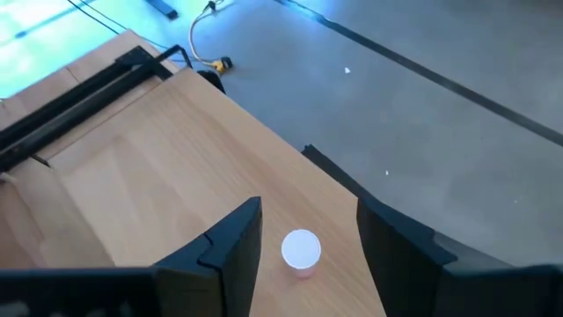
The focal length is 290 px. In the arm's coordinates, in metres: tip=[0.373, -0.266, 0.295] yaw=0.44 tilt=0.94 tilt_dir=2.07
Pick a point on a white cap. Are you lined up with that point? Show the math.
White cap: at (300, 245)
Spot straight below the gripper: (316, 263)
Error right in the image ~ -0.010 m
Error up in the image ~ 0.012 m
Image right, in the arm's axes = (cos(yaw), sin(yaw)) = (cos(0.44), sin(0.44)) = (0.905, 0.426)
Image up, in the arm's axes = (-sin(yaw), cos(yaw)) = (-0.426, 0.905)
Move = error right * image right + error up * image up = -0.010 * (0.905, 0.426) + 0.012 * (-0.426, 0.905) = (-0.014, 0.007) m
Target = tip + move = (0.373, -0.266) + (-0.014, 0.007) = (0.359, -0.259) m
Length of the move = sqrt((-0.014)**2 + 0.007**2) = 0.016 m
Lined up (within 0.02 m)? 0.016 < 0.02, so yes
